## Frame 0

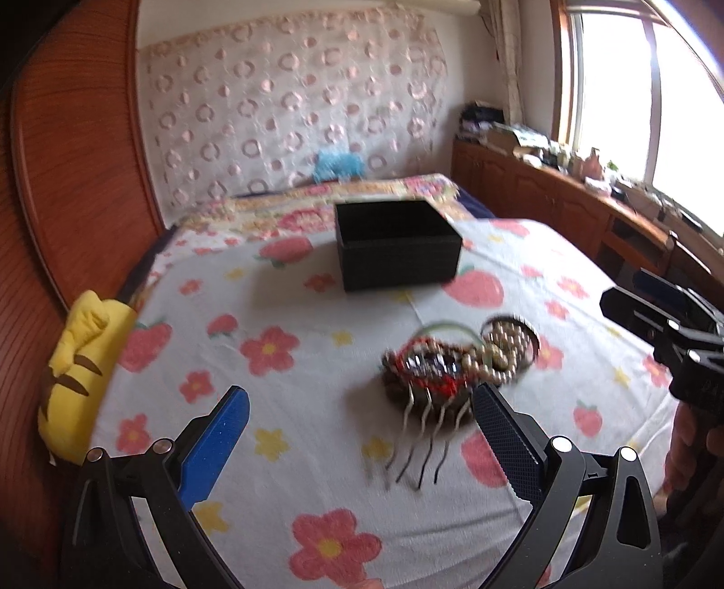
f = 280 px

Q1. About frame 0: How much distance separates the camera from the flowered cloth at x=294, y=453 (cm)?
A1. Estimated at 16.6 cm.

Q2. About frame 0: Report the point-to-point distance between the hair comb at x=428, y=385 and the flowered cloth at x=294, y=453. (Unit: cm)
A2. Around 10.2 cm.

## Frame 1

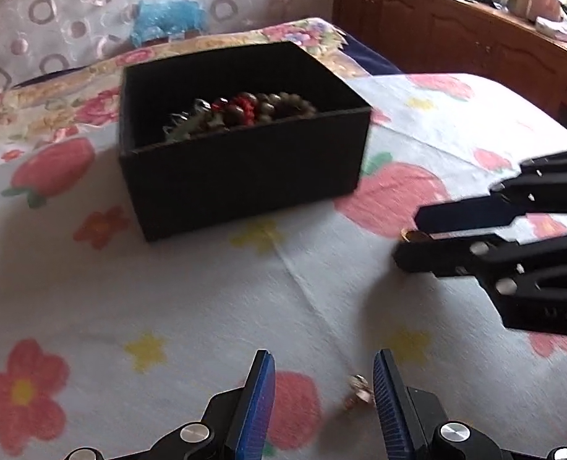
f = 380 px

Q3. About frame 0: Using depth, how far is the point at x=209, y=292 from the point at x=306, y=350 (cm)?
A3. Just about 16.2 cm.

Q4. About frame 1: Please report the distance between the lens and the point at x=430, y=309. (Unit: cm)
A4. 16.5 cm, roughly.

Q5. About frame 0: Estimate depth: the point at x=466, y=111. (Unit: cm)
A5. I'd say 171.9 cm.

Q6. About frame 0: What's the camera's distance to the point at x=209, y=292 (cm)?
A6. Estimated at 30.3 cm.

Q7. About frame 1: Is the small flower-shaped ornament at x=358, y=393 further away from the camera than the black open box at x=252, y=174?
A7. no

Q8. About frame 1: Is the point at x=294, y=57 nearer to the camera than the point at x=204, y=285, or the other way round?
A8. The point at x=204, y=285.

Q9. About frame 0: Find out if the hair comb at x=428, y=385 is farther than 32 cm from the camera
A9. no

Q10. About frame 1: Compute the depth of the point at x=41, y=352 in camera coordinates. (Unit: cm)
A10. It's roughly 14.6 cm from the lens.

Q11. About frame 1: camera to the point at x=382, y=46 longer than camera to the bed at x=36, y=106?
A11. yes

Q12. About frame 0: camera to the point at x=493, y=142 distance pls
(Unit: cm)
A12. Estimated at 153.8 cm.

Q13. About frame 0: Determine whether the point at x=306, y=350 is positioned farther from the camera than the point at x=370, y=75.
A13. no

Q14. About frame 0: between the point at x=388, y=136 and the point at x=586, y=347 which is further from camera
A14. The point at x=388, y=136 sits farther back.

